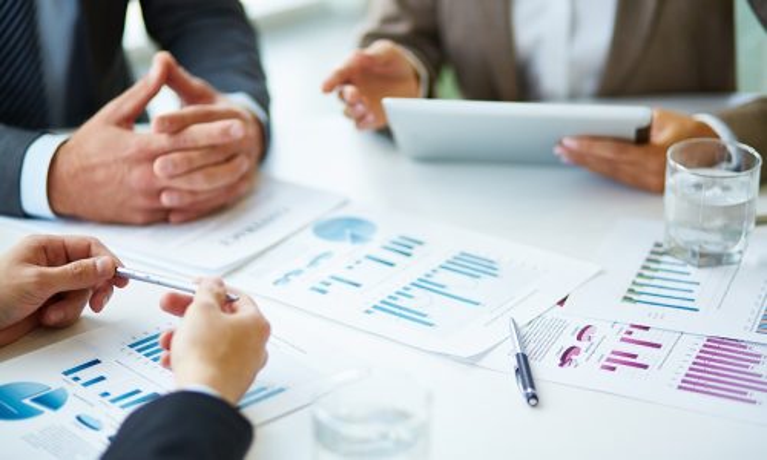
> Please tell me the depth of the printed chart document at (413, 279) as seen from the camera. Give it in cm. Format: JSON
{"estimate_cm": 120.9}
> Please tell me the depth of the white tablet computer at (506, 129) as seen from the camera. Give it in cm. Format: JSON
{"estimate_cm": 135.6}
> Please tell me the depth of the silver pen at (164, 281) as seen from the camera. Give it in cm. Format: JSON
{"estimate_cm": 116.5}
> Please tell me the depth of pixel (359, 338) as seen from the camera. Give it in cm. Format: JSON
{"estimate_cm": 113.8}
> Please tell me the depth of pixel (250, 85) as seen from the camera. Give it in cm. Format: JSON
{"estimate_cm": 150.7}
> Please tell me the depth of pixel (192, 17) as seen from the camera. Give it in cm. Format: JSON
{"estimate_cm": 160.8}
